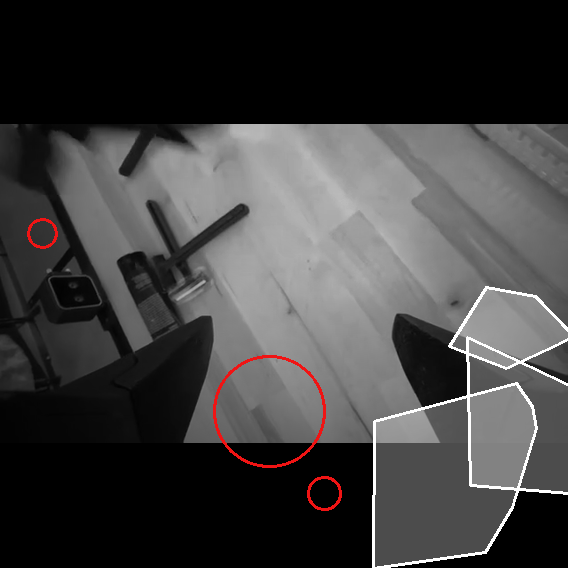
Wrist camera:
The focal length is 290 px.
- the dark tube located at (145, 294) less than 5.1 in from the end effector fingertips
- no
